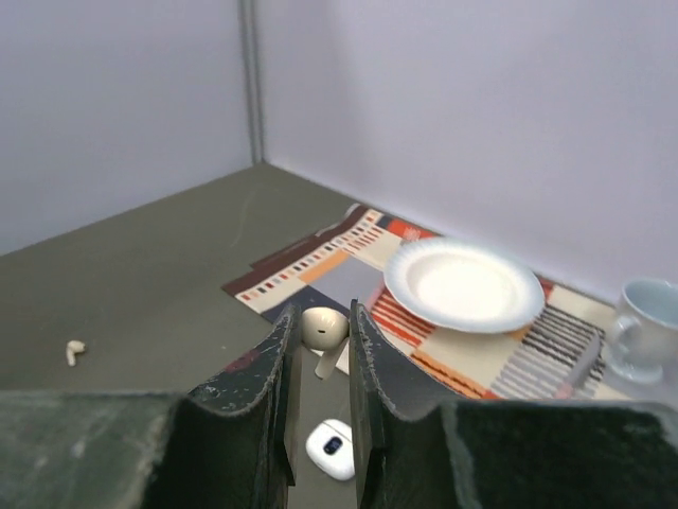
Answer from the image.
Operator: please estimate depth for the surface at (122,41)
[centimeters] Use a full sentence.
Robot: Along the camera's viewing axis, the surface at (122,41) is 69.2 cm out.
Operator: What distance separates the surface at (629,305) from the camera in centimeters? Use a full sentence.
Robot: The depth at the surface at (629,305) is 43.5 cm.
Operator: Which is the more faraway one, the surface at (375,343) or the surface at (543,160)? Use a full sentence.
Robot: Between the surface at (375,343) and the surface at (543,160), the object deeper in the scene is the surface at (543,160).
Operator: I'd like the distance from the camera to the surface at (43,190). [centimeters] Use a full sentence.
Robot: The surface at (43,190) has a depth from the camera of 69.0 cm.
Operator: What distance is the surface at (64,59) from the camera at in centimeters? Use a full sentence.
Robot: The picture puts the surface at (64,59) at a depth of 63.9 cm.
